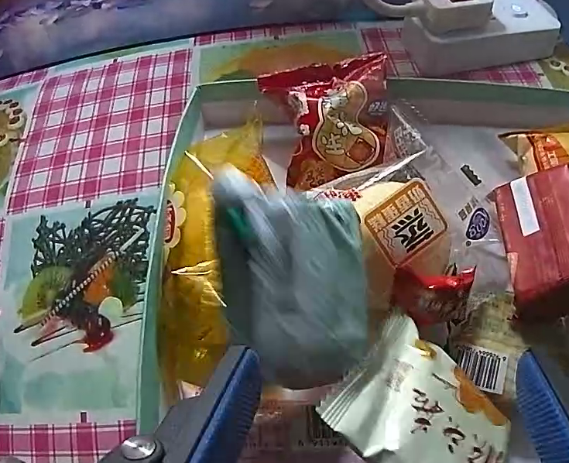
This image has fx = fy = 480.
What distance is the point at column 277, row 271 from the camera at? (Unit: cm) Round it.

15 cm.

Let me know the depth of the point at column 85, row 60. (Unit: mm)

338 mm.

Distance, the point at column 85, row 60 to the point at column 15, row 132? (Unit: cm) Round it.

8 cm.

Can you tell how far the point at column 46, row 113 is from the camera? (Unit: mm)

311 mm.

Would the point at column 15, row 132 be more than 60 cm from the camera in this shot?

No.

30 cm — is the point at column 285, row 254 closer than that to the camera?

Yes.

